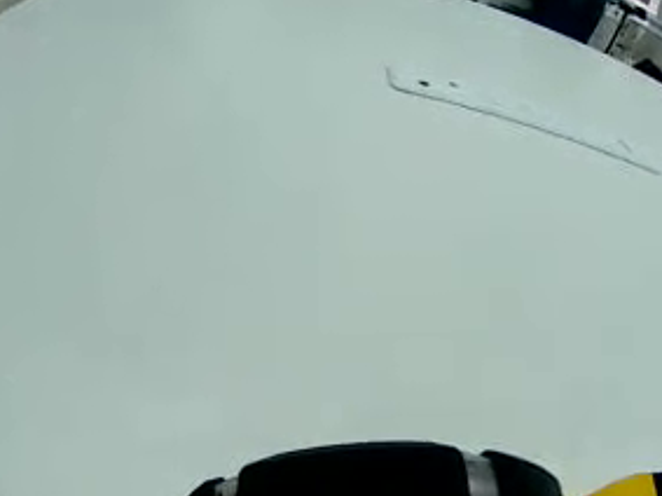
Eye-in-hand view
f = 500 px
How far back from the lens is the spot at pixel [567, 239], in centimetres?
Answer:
28.2
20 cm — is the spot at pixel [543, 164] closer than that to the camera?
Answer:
no
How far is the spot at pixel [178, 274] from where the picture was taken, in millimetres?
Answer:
197
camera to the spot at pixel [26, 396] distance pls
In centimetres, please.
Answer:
14.3
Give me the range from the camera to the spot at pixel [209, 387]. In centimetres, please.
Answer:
16.2
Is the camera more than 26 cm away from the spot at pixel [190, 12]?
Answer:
yes
